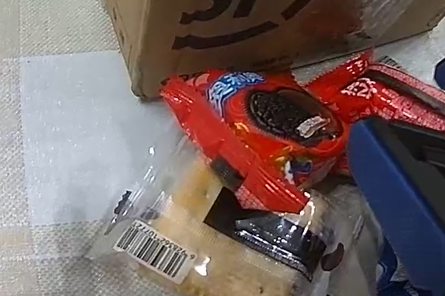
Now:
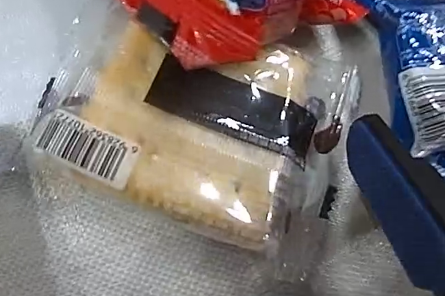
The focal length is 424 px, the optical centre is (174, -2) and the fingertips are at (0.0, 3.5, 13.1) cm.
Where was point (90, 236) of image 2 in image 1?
out of view
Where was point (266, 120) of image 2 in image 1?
[289, 244]
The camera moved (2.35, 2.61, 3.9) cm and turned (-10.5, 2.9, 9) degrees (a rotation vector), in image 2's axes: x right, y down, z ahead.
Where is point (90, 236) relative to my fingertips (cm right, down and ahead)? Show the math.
In image 1: out of view, so can't triangulate
Depth by eye ≈ 11.7 cm
Right of the camera ≈ -2.6 cm
Down from the camera ≈ 7.5 cm
Offset = (right, down, depth) - fingertips = (-2.6, 7.5, 11.7) - (0.0, 3.5, 13.1) = (-2.6, 4.0, -1.4) cm
Would the fingertips close on that exact spot? no
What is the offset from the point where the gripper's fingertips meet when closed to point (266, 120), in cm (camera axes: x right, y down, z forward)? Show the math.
In image 1: (289, 244)
Lens distortion: too large to triangulate
Depth by eye ≈ 11.0 cm
Right of the camera ≈ 2.5 cm
Down from the camera ≈ 3.3 cm
Offset = (right, down, depth) - fingertips = (2.5, 3.3, 11.0) - (0.0, 3.5, 13.1) = (2.5, -0.2, -2.1) cm
Would the fingertips close on that exact spot? maybe
